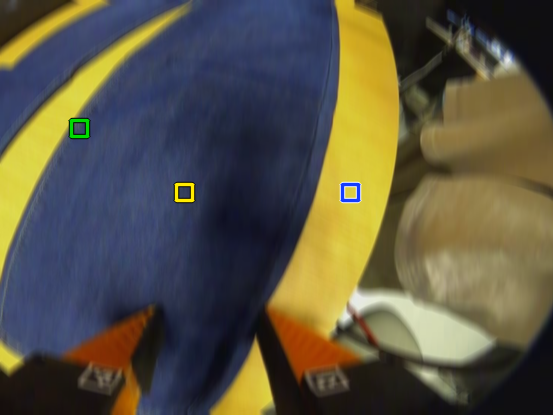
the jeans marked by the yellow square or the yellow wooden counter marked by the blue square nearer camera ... jeans
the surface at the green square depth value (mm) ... 126
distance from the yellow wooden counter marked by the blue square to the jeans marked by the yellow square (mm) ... 107
